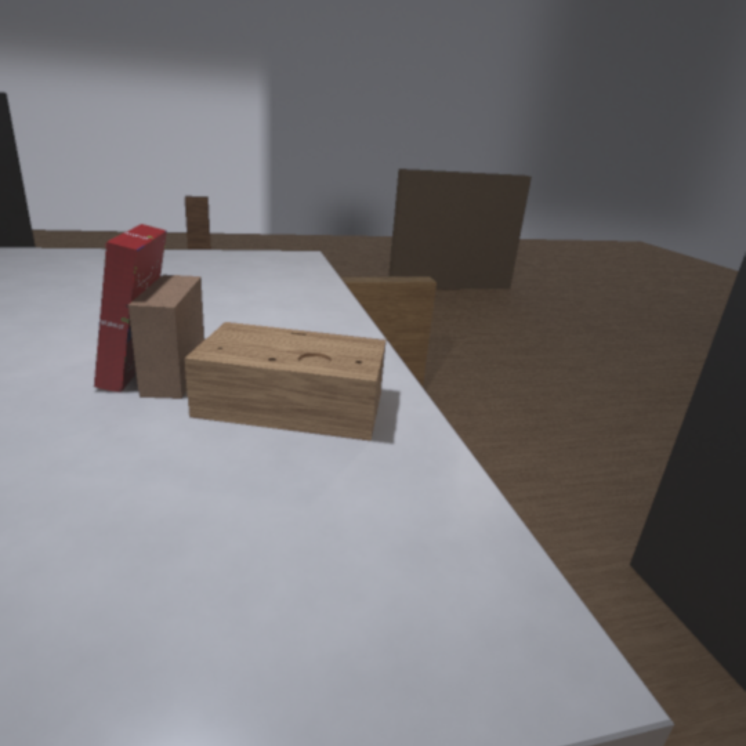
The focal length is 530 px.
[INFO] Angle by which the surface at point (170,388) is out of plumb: 0 deg
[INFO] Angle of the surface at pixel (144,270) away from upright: 12 deg
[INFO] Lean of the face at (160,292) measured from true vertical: 90 deg
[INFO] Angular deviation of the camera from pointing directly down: 65 deg
